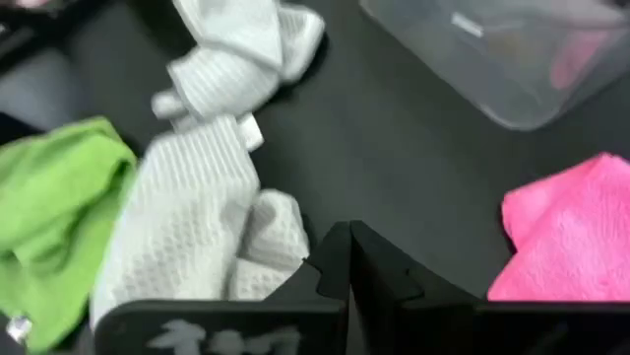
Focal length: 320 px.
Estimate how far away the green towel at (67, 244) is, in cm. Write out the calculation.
Actual span ≈ 20.1 cm
Opposite edges: (67, 126), (67, 333)
Span in pixels = 333 - 126 = 207 px
Depth = focal length * actual span / span in pixels = 320 * 20.1 / 207 = 31.1 cm
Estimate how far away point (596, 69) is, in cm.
24.0
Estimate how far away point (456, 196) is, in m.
0.23
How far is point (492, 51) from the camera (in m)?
0.27
